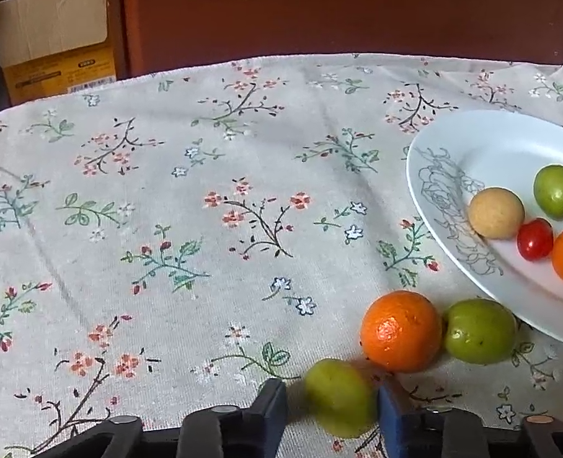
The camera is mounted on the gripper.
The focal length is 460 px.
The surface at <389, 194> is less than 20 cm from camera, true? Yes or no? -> No
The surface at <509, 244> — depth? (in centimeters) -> 21.8 cm
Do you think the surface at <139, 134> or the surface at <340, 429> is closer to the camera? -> The surface at <340, 429>
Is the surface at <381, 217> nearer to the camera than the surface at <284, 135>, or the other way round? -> The surface at <381, 217>
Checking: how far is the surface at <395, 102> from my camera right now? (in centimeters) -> 31.0 cm
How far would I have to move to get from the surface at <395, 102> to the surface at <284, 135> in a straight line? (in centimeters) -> 8.9 cm
